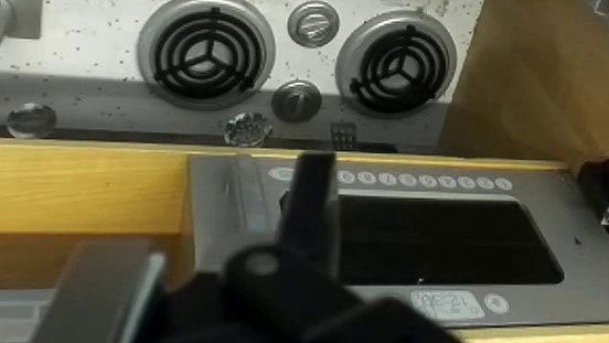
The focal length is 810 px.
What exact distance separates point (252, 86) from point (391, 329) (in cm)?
75.5

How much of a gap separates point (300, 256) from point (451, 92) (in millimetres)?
781

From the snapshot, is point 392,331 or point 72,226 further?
point 72,226

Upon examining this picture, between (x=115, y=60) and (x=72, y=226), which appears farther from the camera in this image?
(x=115, y=60)

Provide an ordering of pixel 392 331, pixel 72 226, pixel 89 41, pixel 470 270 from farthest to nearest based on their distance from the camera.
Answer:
pixel 89 41, pixel 72 226, pixel 470 270, pixel 392 331

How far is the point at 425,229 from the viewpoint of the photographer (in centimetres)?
57.2

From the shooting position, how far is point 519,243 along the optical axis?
1.881 feet

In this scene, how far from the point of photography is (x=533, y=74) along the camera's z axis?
2.352ft

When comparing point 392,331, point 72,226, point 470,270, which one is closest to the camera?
point 392,331

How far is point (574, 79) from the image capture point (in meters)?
0.653

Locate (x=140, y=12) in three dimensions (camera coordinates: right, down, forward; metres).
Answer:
(-0.152, -0.150, 0.778)

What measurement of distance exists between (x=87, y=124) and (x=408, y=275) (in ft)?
1.420

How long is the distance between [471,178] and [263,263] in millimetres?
531

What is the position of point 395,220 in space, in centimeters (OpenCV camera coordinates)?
(6.5, 3.4, 57.7)

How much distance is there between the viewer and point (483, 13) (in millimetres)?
816

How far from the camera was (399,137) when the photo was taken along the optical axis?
2.971ft

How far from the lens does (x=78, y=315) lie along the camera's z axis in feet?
0.356

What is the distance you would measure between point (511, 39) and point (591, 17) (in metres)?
0.135

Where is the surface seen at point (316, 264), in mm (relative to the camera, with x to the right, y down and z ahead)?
(2, 14, 127)

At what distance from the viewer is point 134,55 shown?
805mm

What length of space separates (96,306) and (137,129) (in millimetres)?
761

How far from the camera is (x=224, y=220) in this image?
0.573 m
